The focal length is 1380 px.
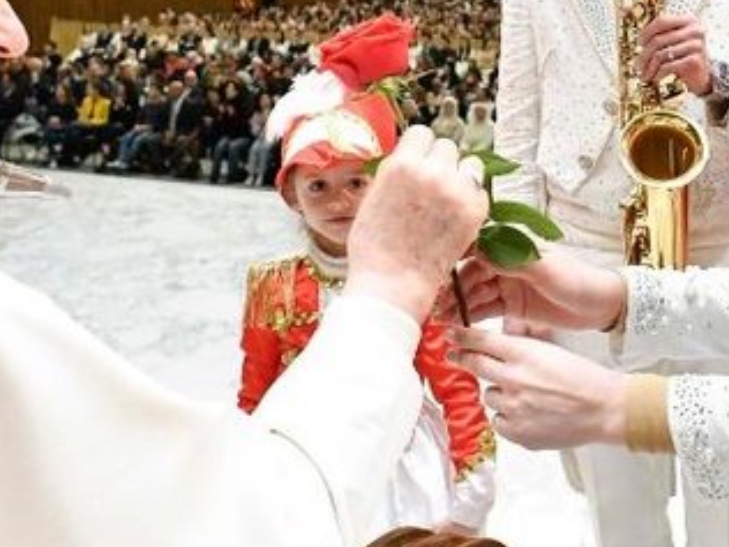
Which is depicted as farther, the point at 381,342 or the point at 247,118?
the point at 247,118

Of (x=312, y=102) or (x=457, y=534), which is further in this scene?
(x=312, y=102)

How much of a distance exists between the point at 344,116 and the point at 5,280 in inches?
48.0

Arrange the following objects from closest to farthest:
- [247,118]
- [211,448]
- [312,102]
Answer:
[211,448] → [312,102] → [247,118]

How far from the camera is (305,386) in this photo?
1.37 metres

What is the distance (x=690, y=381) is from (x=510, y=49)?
1535mm

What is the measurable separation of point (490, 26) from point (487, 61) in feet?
21.7

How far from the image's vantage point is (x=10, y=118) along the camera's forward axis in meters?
12.3

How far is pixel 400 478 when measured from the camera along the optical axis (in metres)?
2.80

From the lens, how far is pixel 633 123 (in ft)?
8.20

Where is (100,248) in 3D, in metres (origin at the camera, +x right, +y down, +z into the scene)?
(-1.55, -0.16, 8.30)

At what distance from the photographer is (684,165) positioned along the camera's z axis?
2.49 meters

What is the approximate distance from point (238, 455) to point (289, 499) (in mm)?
65

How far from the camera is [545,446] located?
1598 mm

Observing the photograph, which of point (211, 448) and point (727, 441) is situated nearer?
point (211, 448)

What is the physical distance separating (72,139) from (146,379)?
10.9 meters

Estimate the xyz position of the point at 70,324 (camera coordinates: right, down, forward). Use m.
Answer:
(-0.24, 0.04, 1.15)

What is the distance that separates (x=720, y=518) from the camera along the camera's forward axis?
2705 millimetres

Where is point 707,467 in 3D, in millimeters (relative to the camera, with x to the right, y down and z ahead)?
(366, 206, 1461)

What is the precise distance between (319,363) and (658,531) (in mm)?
1618

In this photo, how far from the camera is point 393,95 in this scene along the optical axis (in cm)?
207

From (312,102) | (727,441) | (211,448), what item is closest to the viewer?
(211,448)

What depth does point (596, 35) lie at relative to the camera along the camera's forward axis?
9.00 feet
